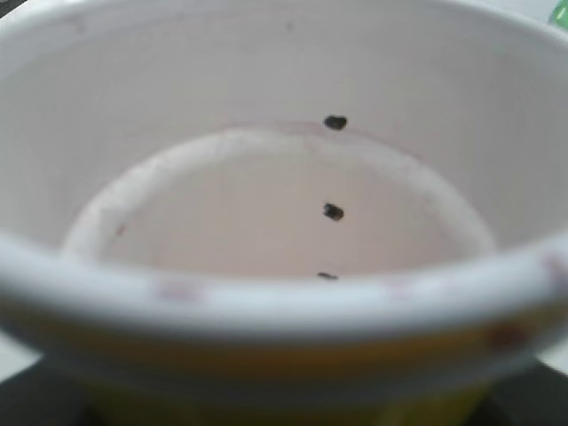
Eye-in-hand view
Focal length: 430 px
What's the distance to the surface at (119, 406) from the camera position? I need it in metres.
~0.058 m.

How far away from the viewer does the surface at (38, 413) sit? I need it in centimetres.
~5.5 cm.

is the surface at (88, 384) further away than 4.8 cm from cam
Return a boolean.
True

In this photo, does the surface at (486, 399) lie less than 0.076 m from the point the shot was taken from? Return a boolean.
True

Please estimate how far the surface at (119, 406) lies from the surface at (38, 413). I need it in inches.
~0.4 in.

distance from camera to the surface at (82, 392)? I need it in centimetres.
~6.1 cm.

